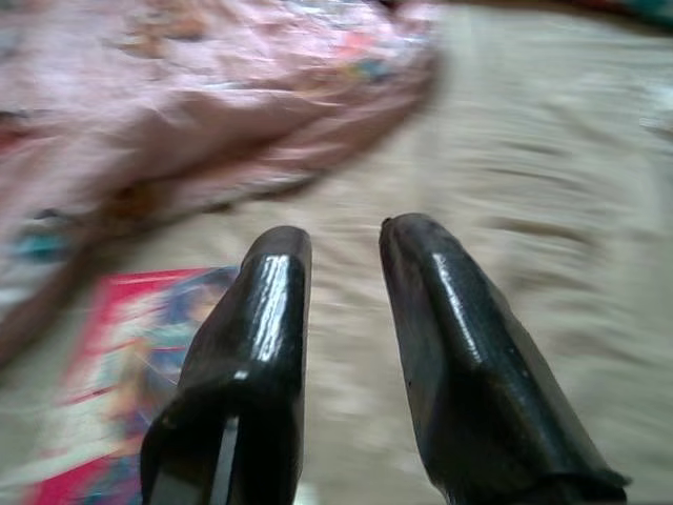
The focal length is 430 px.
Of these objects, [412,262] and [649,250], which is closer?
[412,262]

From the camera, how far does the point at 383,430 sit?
0.278 m

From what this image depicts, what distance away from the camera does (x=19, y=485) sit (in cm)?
26.3

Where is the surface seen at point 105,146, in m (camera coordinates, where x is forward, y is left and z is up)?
(0.399, 0.216, 0.099)

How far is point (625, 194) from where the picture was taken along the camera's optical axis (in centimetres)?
45.0

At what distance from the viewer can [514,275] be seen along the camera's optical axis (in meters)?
0.372

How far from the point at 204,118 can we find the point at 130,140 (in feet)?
0.235

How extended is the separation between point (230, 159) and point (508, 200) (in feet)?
0.979

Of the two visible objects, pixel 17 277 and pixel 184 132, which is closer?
pixel 17 277

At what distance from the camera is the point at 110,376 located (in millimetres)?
304

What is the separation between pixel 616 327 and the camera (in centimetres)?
33.6

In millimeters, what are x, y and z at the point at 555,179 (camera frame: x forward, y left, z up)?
(470, -252, 81)

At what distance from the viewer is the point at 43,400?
302 mm

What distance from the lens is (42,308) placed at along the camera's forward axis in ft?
1.024

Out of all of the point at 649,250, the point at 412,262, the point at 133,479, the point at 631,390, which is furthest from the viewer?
the point at 649,250

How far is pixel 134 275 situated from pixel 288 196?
17.0cm

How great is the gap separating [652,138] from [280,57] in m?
0.507

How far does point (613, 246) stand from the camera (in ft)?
1.311

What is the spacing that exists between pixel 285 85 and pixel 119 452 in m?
0.455

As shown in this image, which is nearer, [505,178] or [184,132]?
[184,132]

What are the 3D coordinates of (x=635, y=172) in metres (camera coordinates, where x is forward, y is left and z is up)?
(0.475, -0.347, 0.091)

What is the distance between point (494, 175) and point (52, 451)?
472 millimetres

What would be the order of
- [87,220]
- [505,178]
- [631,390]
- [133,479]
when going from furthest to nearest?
1. [505,178]
2. [87,220]
3. [631,390]
4. [133,479]
